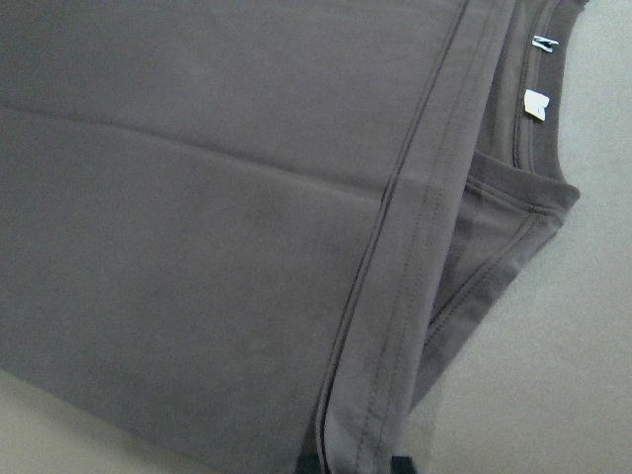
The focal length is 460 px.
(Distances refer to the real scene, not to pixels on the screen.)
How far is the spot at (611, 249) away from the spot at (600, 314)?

0.035 m

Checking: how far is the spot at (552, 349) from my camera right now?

0.189 m

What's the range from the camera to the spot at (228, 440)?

0.166 m

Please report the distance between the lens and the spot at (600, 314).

0.197 m

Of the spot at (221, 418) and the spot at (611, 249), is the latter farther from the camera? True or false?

True

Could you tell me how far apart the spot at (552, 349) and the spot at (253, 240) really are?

0.135 m

